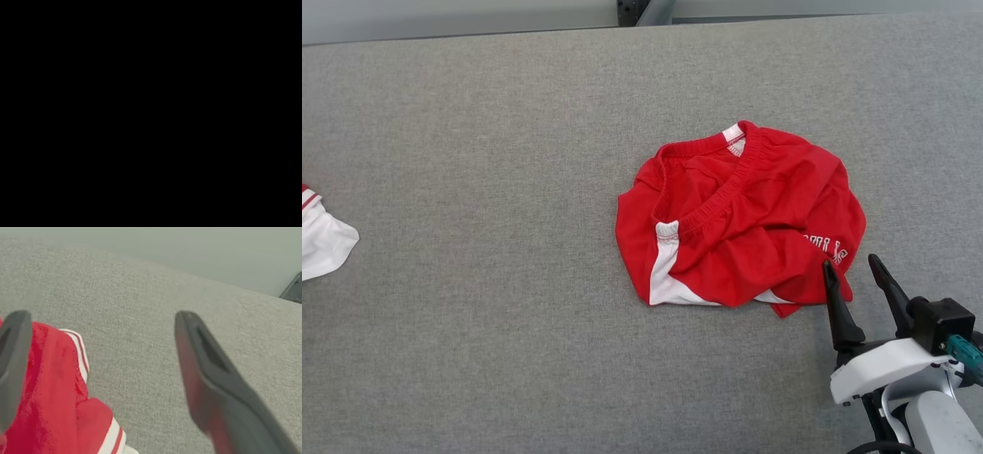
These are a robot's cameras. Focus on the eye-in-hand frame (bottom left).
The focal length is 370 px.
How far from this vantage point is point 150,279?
339mm

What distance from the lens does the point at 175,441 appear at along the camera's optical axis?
256mm

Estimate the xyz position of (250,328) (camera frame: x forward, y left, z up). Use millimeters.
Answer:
(342, -87, 12)

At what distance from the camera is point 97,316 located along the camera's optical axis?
0.962 feet

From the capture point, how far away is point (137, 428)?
252 mm

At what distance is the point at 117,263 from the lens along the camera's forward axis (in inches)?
13.39

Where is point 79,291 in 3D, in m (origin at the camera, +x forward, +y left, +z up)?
(0.302, 0.060, 0.041)

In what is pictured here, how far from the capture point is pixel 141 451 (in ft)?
0.80

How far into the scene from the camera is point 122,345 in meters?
0.28

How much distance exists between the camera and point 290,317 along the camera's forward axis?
0.36 metres

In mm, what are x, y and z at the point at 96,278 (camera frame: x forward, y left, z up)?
(316, 48, 54)

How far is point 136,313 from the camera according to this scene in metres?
0.31
